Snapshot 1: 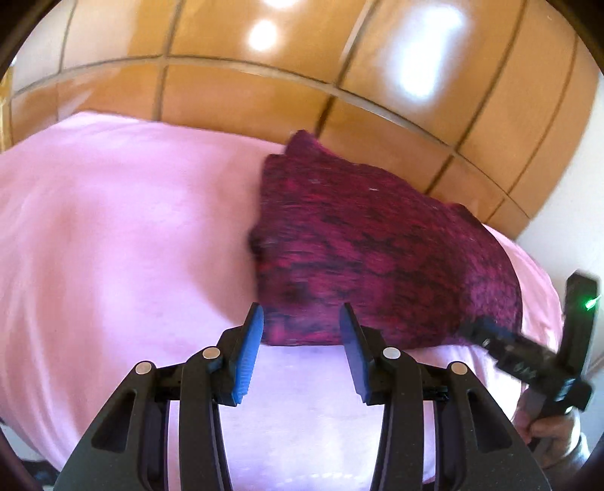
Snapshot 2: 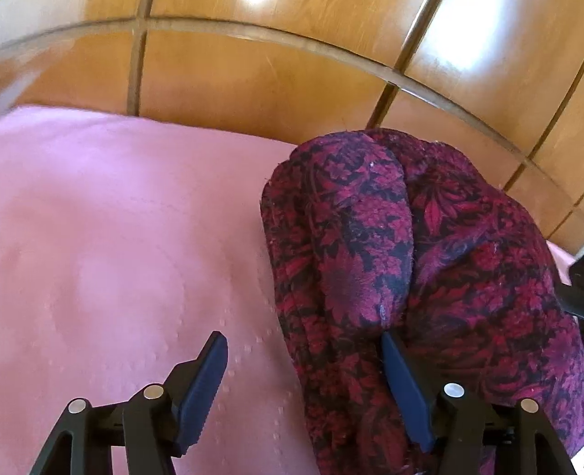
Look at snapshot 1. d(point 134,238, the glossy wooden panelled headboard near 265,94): 39.3 centimetres
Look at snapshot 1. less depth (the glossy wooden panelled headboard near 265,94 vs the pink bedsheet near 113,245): the pink bedsheet
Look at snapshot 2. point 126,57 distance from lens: 30.2 centimetres
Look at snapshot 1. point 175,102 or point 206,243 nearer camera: point 206,243
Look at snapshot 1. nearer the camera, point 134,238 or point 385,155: point 134,238
